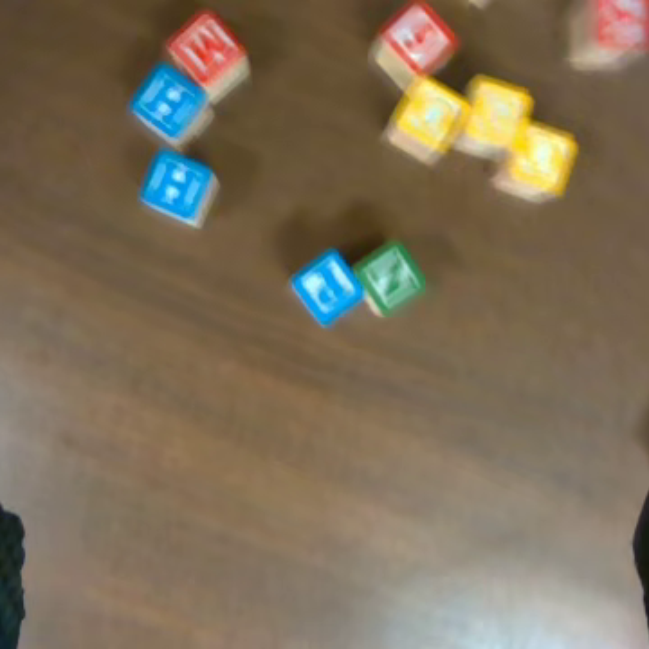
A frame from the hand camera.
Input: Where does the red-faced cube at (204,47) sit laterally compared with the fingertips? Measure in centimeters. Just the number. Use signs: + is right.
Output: -5.6
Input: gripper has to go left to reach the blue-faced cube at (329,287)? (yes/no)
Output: No.
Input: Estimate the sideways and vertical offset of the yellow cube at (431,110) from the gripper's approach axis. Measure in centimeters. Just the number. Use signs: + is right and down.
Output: [6.5, -3.8]
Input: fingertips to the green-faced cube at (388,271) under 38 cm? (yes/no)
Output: Yes.
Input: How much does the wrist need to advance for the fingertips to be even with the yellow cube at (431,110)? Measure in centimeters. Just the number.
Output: 26.3
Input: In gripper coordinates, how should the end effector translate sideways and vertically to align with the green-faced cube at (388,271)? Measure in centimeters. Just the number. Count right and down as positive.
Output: [4.2, 4.1]
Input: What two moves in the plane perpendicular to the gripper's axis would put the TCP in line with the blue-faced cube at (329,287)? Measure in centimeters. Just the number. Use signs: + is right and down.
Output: [1.0, 4.9]
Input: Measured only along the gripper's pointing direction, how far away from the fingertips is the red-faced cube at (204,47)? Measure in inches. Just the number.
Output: 10.7
